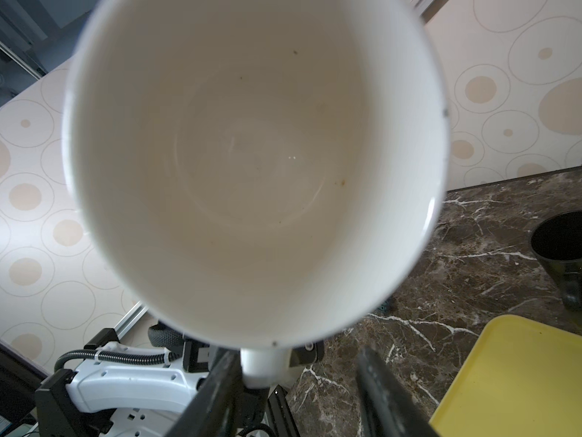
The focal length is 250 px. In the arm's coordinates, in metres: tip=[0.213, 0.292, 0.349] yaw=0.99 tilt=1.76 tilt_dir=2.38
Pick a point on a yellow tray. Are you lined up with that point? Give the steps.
Yellow tray: at (542, 384)
Where the gripper would land, going straight down: below the image
Gap right in the image ~ 0.094 m
Gap up in the image ~ 0.170 m
Image right, in the arm's axes = (cos(yaw), sin(yaw)) = (cos(0.99), sin(0.99)) = (0.549, 0.836)
Image up, in the arm's axes = (-sin(yaw), cos(yaw)) = (-0.836, 0.549)
Move = gap right * image right + gap up * image up = 0.094 * (0.549, 0.836) + 0.170 * (-0.836, 0.549) = (-0.091, 0.172) m
Target = tip + move = (0.213, 0.292) + (-0.091, 0.172) = (0.122, 0.464) m
Length of the move = sqrt((-0.091)**2 + 0.172**2) = 0.195 m
Lined up (within 0.02 m)? 0.195 >= 0.02, so no
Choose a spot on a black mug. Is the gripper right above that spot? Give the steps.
Black mug: at (577, 249)
Where the gripper would land, going straight down: below the image
Gap right in the image ~ 0.247 m
Gap up in the image ~ 0.228 m
Image right, in the arm's axes = (cos(yaw), sin(yaw)) = (cos(0.99), sin(0.99)) = (0.549, 0.836)
Image up, in the arm's axes = (-sin(yaw), cos(yaw)) = (-0.836, 0.549)
Move = gap right * image right + gap up * image up = 0.247 * (0.549, 0.836) + 0.228 * (-0.836, 0.549) = (-0.055, 0.332) m
Target = tip + move = (0.213, 0.292) + (-0.055, 0.332) = (0.158, 0.624) m
Length of the move = sqrt((-0.055)**2 + 0.332**2) = 0.337 m
Lined up (within 0.02 m)? 0.337 >= 0.02, so no
